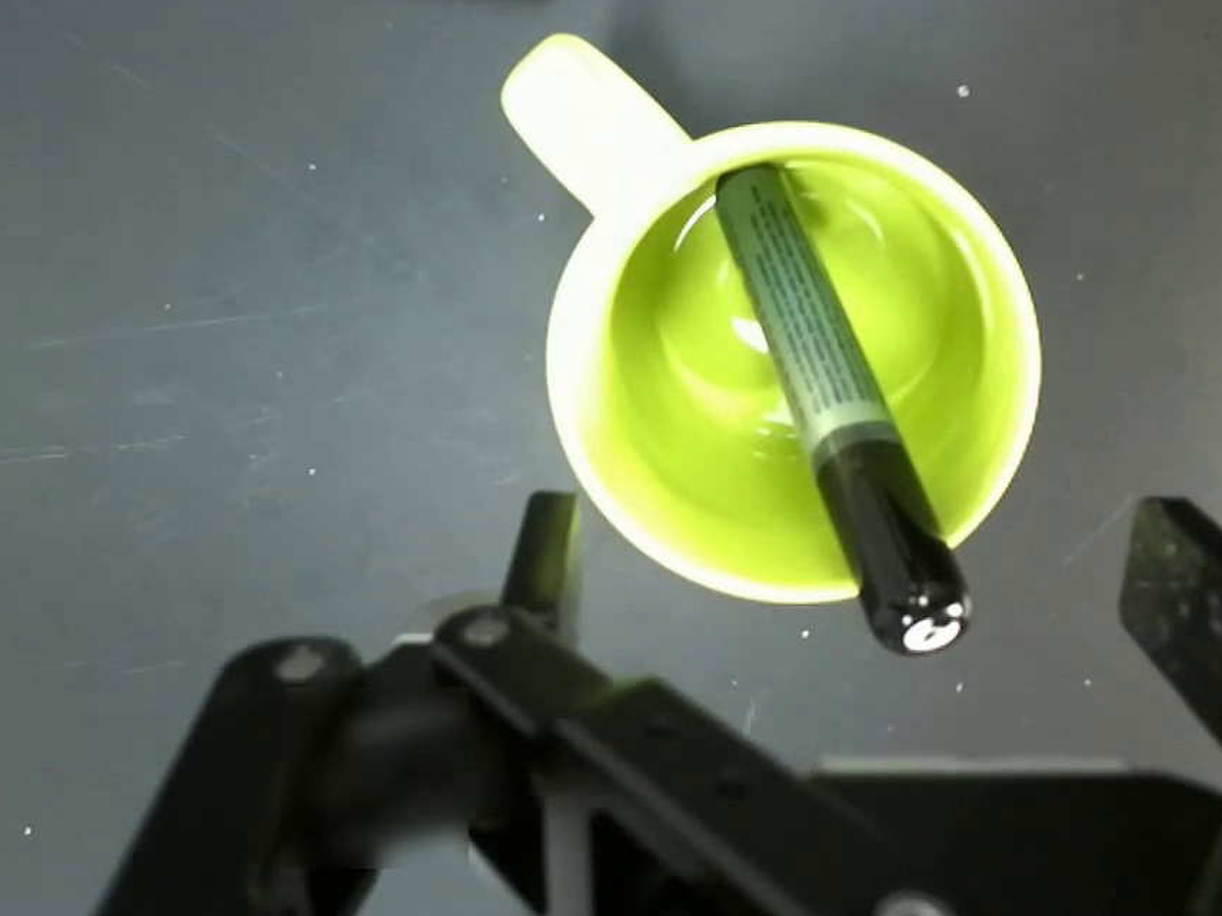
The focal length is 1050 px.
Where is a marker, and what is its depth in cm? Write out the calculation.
Position in the image: (811, 337)
Endpoints: (797, 426), (882, 393)
Size in pixels = sqrt((882 - 797)^2 + (426 - 393)^2) = 91 px
Actual size ≈ 1.6 cm
Distance from the camera = focal length * actual size / size in pixels = 1050 * 1.6 / 91 = 18.5 cm
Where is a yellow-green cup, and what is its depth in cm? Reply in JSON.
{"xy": [596, 127], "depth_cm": 21.2}
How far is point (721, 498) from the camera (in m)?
0.23
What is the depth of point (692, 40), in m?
0.26
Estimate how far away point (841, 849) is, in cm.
7.5
